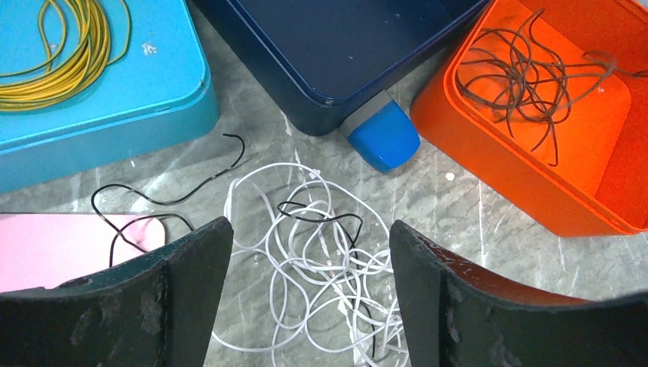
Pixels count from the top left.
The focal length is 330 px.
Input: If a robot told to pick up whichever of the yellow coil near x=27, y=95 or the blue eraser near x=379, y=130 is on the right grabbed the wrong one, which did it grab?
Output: The yellow coil
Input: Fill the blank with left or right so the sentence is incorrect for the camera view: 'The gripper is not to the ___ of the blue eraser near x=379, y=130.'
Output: Left
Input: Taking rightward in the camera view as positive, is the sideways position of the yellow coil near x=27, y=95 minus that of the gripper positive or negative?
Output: Negative
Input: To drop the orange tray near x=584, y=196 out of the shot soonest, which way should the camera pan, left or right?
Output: Left
